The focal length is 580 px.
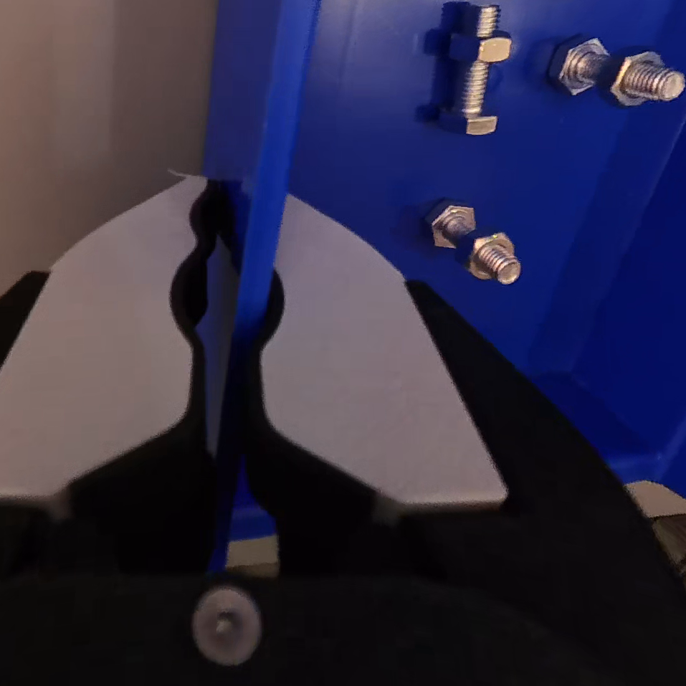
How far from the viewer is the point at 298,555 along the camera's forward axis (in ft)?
0.530

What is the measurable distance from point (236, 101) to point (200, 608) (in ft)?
0.282

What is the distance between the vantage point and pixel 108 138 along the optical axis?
0.154 meters

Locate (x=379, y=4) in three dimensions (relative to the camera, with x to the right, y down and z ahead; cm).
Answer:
(1.1, -10.1, 16.0)

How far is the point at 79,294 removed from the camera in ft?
0.276

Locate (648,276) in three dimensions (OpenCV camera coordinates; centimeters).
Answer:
(11.7, -3.1, 25.6)

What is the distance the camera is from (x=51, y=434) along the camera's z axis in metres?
0.067

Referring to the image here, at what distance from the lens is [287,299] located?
0.091m

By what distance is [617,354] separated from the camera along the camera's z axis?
273mm

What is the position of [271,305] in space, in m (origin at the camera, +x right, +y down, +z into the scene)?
(-0.013, -0.007, 0.097)

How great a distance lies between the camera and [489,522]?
0.071 metres

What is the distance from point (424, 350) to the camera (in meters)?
0.088

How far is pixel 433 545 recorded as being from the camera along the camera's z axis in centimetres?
6.8
